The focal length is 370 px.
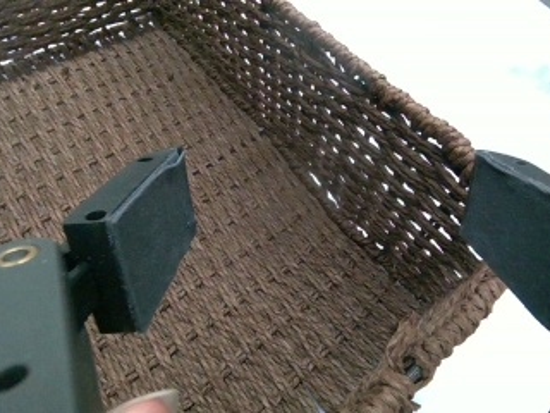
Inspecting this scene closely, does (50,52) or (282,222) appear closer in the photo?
(282,222)

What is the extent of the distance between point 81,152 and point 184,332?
0.163m

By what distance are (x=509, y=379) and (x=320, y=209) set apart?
160 mm

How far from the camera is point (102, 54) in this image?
1.162ft

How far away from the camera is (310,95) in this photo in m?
0.227

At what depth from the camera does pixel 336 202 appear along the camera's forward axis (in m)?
0.264

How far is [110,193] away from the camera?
0.272 feet

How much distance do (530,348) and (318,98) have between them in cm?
20.4

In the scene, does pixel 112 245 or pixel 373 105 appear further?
pixel 373 105

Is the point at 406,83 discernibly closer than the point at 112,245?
No

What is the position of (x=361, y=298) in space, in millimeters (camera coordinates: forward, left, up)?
(233, -56, -59)

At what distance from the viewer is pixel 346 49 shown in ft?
0.614

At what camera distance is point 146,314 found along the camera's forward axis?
3.32 inches

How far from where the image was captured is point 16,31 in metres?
0.324

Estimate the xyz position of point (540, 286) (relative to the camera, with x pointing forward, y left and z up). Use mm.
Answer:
(76, -58, -17)

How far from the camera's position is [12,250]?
0.073 metres

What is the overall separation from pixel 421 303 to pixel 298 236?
92 millimetres

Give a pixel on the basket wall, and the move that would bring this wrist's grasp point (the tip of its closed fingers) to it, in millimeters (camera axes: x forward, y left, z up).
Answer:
(425,121), offset (54, -53, 33)
